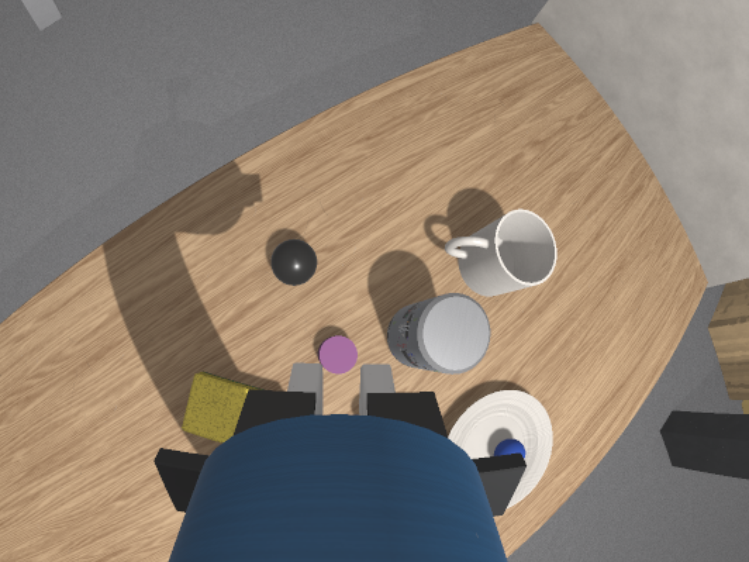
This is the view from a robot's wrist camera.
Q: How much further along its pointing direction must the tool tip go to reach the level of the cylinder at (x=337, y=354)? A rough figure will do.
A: 23 centimeters
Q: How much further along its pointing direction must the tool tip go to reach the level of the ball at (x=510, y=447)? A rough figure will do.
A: 18 centimeters
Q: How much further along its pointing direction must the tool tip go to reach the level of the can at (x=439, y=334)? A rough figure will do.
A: 17 centimeters
